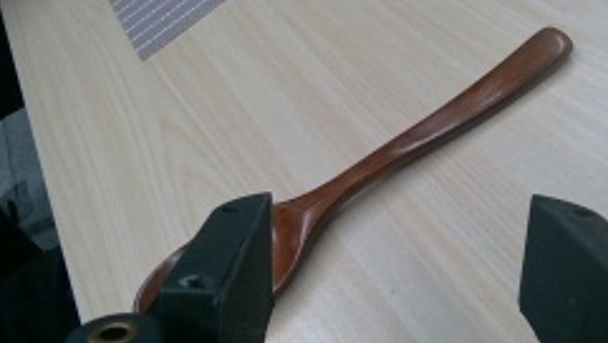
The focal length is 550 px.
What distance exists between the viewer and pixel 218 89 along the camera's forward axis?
0.274 meters

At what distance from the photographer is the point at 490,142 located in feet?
0.628

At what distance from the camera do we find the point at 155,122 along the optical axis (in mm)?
281

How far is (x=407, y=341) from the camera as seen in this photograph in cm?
16.5

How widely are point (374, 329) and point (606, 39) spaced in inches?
5.29

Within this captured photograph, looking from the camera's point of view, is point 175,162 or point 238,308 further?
point 175,162

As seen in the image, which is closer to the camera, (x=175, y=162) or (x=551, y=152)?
(x=551, y=152)

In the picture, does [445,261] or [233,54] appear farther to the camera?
[233,54]

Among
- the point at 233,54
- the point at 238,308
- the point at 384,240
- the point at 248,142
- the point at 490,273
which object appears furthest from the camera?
the point at 233,54

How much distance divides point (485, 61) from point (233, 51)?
132 millimetres

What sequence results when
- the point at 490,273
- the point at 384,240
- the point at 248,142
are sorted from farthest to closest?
the point at 248,142 → the point at 384,240 → the point at 490,273

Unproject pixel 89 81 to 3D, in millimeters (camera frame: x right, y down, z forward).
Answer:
(-124, -51, 330)

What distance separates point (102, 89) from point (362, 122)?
16.9cm

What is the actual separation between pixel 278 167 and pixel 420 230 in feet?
0.229

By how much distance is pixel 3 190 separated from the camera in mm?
1529

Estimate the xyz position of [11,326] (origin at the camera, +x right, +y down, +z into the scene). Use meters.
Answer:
(-0.193, 0.103, 0.372)

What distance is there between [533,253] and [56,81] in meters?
0.322

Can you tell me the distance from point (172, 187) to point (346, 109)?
85mm

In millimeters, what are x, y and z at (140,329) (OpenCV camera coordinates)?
(-20, 20, 69)

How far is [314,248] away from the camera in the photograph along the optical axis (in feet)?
0.651

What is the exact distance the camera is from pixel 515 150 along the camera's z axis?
0.607ft

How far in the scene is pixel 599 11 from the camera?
0.202 m

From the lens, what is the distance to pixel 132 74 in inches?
12.38
